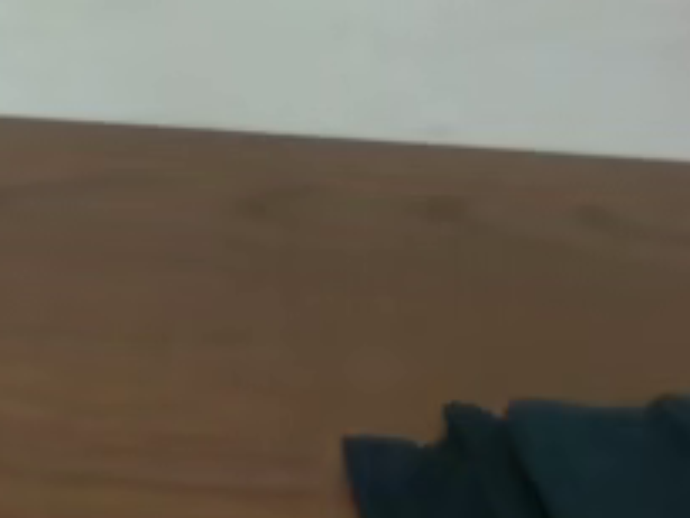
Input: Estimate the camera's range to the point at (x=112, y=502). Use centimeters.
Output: 34.5 cm
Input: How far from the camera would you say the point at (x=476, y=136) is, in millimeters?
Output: 624 mm
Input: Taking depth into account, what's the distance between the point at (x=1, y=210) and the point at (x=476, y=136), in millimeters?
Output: 263 mm
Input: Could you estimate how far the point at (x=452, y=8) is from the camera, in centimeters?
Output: 58.8 cm
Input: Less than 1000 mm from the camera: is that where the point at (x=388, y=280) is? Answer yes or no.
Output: yes
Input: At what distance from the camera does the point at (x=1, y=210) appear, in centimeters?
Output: 50.3 cm
